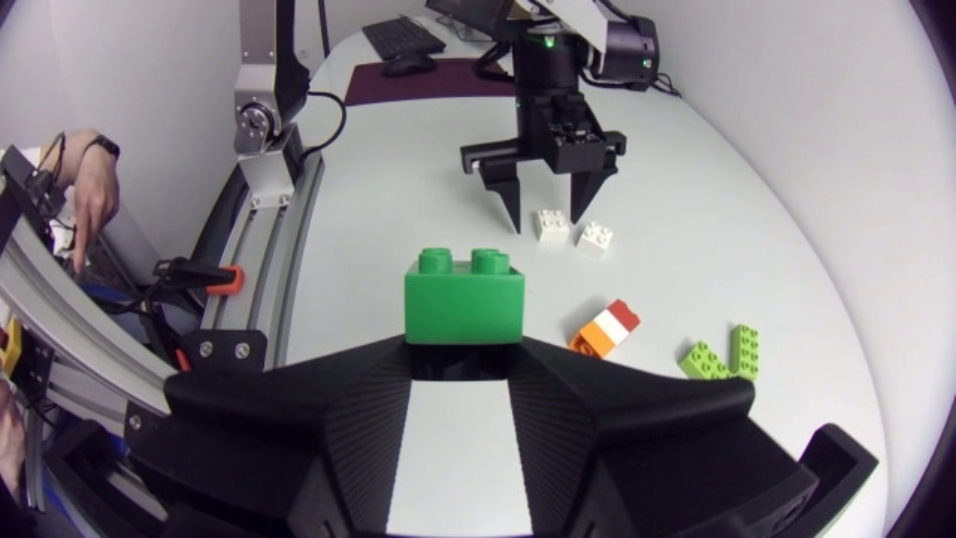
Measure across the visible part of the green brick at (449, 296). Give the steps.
Real span ≈ 3.2 cm
Edges: (405, 296), (523, 296)
Apparent span = 523 - 405 = 118 px
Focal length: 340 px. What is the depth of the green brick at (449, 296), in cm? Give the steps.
Depth = focal length * real span / apparent span = 340 * 3.2 / 118 = 9.2 cm
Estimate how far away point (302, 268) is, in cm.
33.0
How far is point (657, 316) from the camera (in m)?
0.311
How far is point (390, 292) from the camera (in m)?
0.319
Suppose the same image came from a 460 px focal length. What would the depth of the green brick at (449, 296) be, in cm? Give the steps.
Depth = focal length * real span / apparent span = 460 * 3.2 / 118 = 12.5 cm
